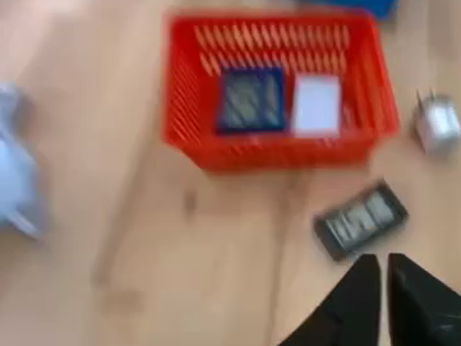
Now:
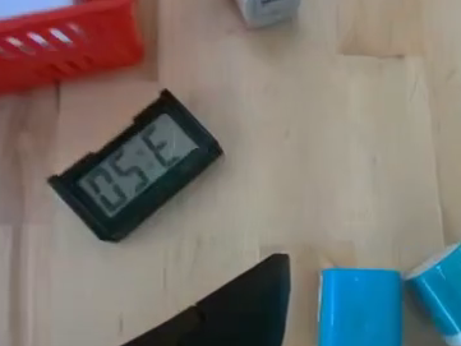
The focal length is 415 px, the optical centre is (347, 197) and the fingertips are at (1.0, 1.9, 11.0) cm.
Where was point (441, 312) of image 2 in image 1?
out of view
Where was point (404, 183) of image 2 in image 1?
out of view
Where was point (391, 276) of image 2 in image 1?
out of view
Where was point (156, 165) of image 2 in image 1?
[369, 220]
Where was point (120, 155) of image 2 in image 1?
[350, 211]
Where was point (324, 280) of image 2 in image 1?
out of view
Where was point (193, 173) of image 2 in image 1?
[384, 230]
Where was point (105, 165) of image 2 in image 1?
[341, 215]
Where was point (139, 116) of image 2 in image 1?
[362, 191]
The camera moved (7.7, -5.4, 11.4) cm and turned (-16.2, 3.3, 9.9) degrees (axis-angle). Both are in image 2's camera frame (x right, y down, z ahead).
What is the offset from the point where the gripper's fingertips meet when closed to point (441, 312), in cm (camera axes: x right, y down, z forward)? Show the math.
In image 1: out of view, so can't triangulate
Depth ≈ 16.8 cm
Right of the camera = (x − centre x) × depth ÷ focal length = (441 − 347) × 16.8 ÷ 415 = 3.8 cm
Down from the camera = (y − centre y) × depth ÷ focal length = (312 − 197) × 16.8 ÷ 415 = 4.7 cm
From the fingertips = (right, down, depth) − fingertips = (3.8, 4.7, 16.8) − (1.0, 1.9, 11.0) = (2.8, 2.8, 5.8) cm
Would the fingertips close on that exact spot? no
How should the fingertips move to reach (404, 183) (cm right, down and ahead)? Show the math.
In image 1: out of view, so can't triangulate
Depth ≈ 20.1 cm
Right of the camera = (x − centre x) × depth ÷ focal length = (404 − 347) × 20.1 ÷ 415 = 2.8 cm
Down from the camera = (y − centre y) × depth ÷ focal length = (183 − 197) × 20.1 ÷ 415 = -0.7 cm
From the fingertips = (right, down, depth) − fingertips = (2.8, -0.7, 20.1) − (1.0, 1.9, 11.0) = (1.8, -2.6, 9.1) cm
Would the fingertips close on that exact spot? no
